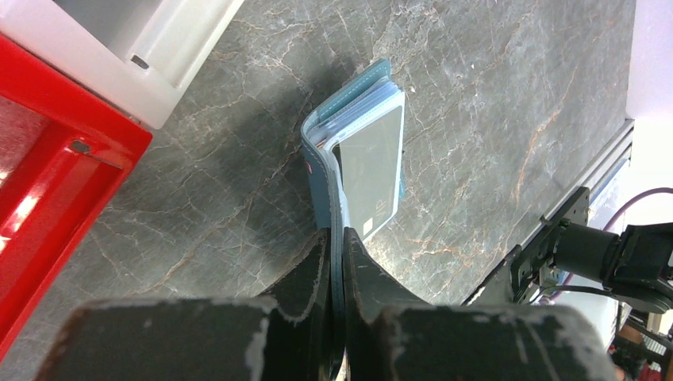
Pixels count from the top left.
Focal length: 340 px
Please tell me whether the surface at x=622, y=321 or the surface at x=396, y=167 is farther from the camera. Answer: the surface at x=622, y=321
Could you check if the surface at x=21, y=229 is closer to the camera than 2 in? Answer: no
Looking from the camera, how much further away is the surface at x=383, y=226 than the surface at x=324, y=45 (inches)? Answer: 2.3 in
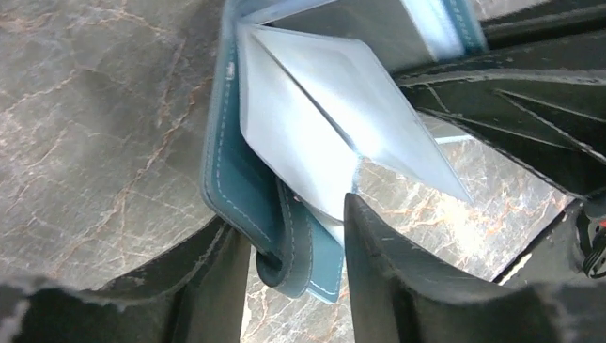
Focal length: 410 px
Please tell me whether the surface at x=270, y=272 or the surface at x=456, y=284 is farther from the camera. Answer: the surface at x=270, y=272
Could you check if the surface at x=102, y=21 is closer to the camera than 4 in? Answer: no
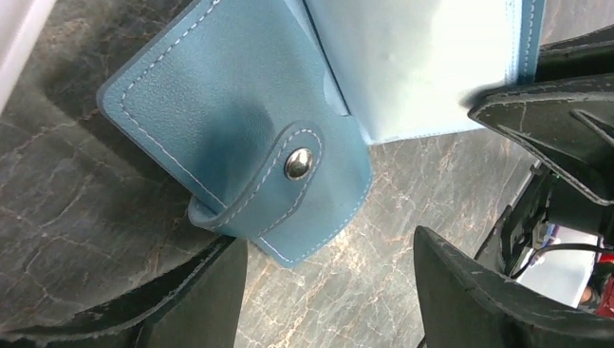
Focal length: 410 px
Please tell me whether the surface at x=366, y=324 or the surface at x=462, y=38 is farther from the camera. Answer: the surface at x=366, y=324
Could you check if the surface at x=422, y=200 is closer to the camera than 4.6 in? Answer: no
